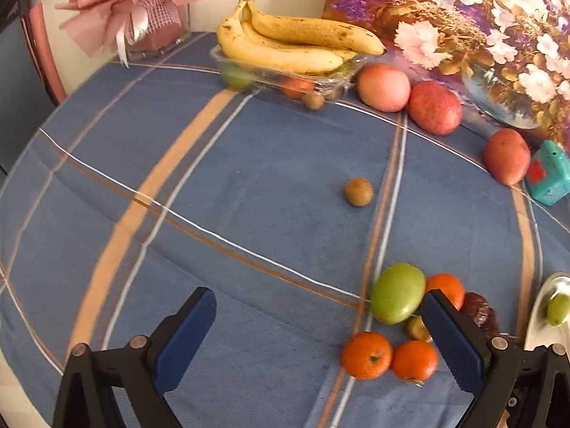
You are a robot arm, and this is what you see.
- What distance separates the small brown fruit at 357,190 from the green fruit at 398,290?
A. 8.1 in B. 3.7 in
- B
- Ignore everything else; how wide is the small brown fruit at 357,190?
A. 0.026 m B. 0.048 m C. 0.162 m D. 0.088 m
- A
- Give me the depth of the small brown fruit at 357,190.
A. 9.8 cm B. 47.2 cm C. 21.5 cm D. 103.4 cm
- C
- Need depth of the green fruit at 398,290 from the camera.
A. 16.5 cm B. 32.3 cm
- A
